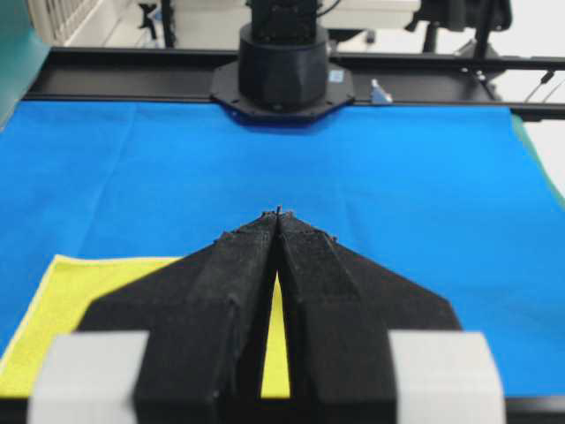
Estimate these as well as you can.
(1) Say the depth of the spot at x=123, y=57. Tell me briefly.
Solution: Roughly 86.7 cm.
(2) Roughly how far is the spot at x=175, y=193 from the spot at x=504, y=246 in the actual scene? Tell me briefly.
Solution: The distance is about 34.1 cm.
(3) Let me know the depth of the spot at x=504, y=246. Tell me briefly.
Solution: Around 54.1 cm.
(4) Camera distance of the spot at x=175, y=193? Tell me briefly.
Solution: Roughly 61.0 cm from the viewpoint.
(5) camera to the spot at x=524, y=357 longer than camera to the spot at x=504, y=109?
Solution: No.
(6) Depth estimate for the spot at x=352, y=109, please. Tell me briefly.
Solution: Depth: 75.2 cm.
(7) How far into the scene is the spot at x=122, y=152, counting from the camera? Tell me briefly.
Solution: 67.0 cm from the camera.
